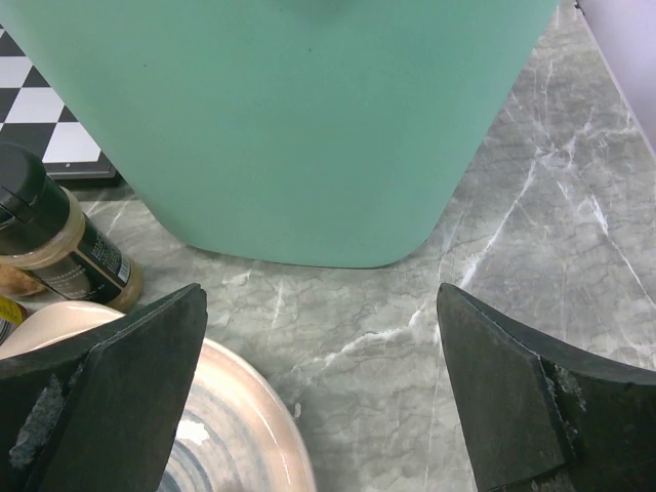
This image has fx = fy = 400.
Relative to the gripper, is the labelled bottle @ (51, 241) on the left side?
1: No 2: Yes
2

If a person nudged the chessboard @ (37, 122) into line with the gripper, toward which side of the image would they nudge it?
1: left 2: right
2

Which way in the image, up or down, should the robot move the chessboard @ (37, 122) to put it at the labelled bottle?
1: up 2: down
2

